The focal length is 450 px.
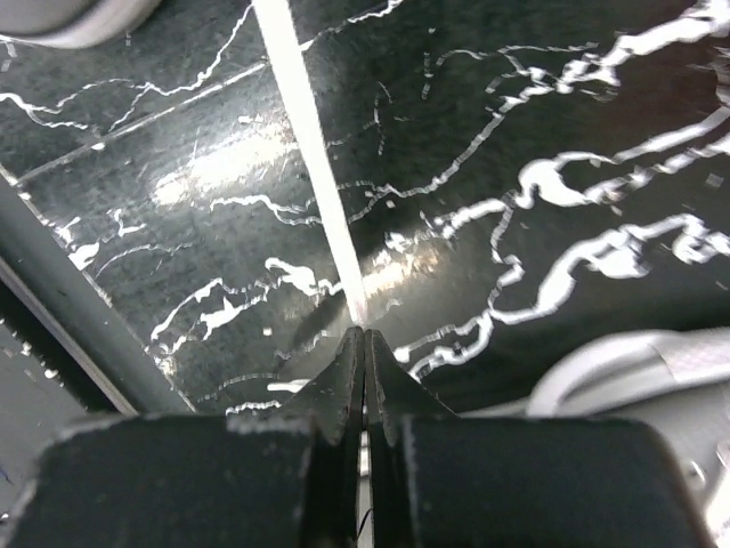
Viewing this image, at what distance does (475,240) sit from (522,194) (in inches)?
0.97

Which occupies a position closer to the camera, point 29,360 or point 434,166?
point 434,166

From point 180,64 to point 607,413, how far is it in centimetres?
20.7

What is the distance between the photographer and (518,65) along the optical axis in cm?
14.8

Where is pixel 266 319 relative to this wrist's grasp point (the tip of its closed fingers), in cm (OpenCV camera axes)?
(-4.2, -0.2, 4.0)

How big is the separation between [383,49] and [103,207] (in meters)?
0.116

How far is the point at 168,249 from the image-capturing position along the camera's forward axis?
0.569ft

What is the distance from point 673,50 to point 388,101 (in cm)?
9.6

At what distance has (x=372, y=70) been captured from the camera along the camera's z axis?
147 mm

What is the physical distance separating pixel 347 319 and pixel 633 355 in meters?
0.126

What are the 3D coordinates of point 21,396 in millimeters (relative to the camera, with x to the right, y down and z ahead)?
(-158, 53, 200)

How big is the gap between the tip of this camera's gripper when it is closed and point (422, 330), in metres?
0.051

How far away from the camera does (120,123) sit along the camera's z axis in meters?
0.152

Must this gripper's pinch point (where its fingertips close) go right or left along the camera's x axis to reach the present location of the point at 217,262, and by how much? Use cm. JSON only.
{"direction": "left", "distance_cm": 5.9}

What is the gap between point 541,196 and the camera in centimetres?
16.9

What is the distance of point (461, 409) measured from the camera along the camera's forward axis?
215 mm

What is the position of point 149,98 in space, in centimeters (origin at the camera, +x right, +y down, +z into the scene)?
(-7.4, -6.1, 14.9)

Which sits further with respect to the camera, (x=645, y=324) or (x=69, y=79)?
(x=645, y=324)

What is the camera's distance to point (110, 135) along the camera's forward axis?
0.505 feet

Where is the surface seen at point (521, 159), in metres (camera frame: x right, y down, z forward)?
(0.055, -0.044, 0.162)

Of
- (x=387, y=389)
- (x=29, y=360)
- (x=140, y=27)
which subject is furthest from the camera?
(x=29, y=360)

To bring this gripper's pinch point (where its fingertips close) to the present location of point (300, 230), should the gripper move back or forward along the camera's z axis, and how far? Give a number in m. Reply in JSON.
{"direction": "forward", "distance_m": 0.023}

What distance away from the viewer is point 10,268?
0.179 meters

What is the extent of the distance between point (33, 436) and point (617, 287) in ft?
0.902

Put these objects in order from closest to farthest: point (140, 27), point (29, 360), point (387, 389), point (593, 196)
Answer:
point (387, 389) → point (140, 27) → point (593, 196) → point (29, 360)

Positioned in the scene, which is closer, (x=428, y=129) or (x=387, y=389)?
(x=387, y=389)

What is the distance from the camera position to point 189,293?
0.183 meters
